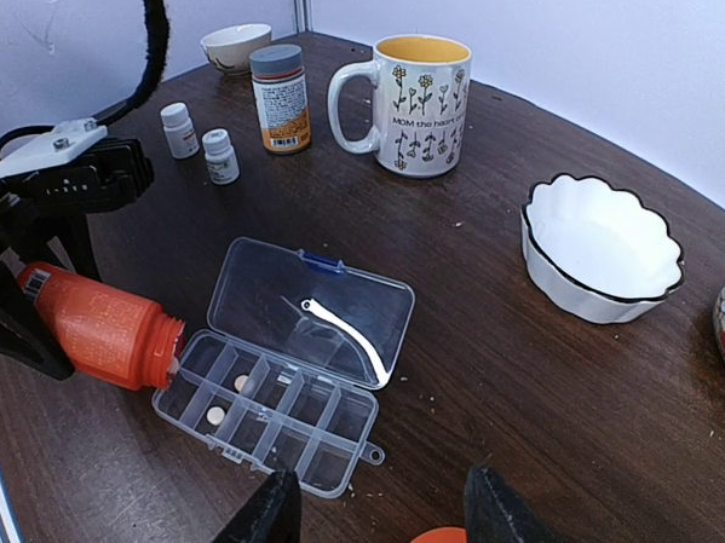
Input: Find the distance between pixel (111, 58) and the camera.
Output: The distance between the lens and pixel (111, 58) is 551 millimetres.
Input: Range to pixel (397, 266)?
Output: From where the picture was taken, pixel (397, 266) is about 311 millimetres away.
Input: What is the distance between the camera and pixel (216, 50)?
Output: The range from the camera to pixel (216, 50) is 537 millimetres.
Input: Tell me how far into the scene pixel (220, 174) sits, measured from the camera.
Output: Looking through the camera, pixel (220, 174) is about 380 millimetres away.
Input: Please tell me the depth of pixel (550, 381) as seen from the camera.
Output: From where the picture was taken, pixel (550, 381) is about 241 millimetres away.
